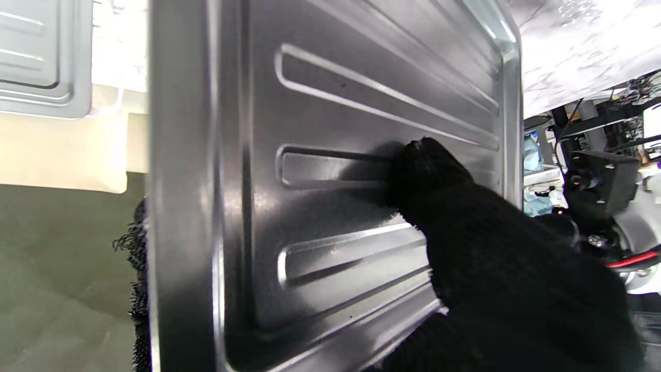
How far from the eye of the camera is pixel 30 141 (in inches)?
16.43

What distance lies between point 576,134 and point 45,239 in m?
1.290

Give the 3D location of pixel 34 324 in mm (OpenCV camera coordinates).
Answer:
(-405, 188, 385)

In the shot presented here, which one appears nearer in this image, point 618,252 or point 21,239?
point 618,252

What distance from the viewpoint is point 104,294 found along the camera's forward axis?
1.472ft

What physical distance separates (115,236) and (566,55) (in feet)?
2.833

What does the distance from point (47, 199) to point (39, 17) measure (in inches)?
14.81

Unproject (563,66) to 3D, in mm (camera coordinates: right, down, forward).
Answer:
(470, -242, 547)

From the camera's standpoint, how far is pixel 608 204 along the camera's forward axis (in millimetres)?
239

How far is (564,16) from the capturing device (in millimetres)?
402

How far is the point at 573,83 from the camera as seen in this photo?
0.628m

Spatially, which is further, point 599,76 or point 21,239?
point 599,76

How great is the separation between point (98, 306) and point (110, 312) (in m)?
0.020

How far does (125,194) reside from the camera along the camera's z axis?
20.01 inches

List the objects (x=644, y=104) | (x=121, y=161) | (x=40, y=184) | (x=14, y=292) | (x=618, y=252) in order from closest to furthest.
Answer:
(x=618, y=252) < (x=14, y=292) < (x=40, y=184) < (x=121, y=161) < (x=644, y=104)

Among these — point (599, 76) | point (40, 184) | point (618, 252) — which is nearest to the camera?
point (618, 252)

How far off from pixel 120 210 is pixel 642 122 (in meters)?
1.328

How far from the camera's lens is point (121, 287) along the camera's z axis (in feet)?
1.536

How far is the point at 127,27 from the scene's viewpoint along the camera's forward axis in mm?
306

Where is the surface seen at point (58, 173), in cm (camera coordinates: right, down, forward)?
(-41.6, -2.5, 43.6)

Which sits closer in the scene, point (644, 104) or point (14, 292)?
point (14, 292)

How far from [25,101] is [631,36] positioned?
0.816m

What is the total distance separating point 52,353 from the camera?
38.9 centimetres
